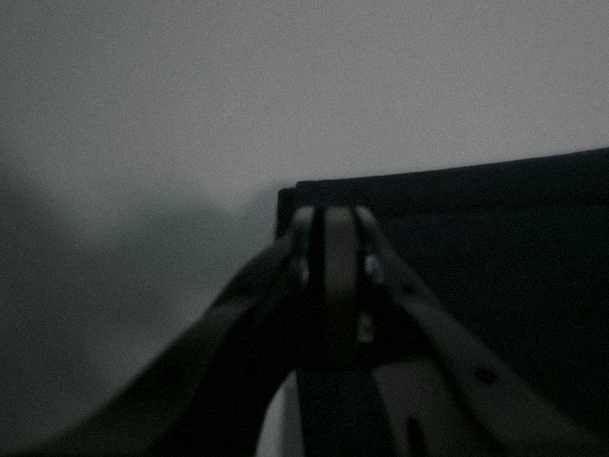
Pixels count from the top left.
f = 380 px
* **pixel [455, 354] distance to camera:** 6.5 cm
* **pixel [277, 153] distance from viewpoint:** 21.5 cm
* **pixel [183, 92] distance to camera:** 22.4 cm
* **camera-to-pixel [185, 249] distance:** 22.1 cm
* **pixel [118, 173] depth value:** 22.8 cm
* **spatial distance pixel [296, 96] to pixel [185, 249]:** 10.6 cm
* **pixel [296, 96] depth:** 21.3 cm
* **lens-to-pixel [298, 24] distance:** 21.2 cm
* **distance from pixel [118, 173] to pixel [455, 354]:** 21.8 cm
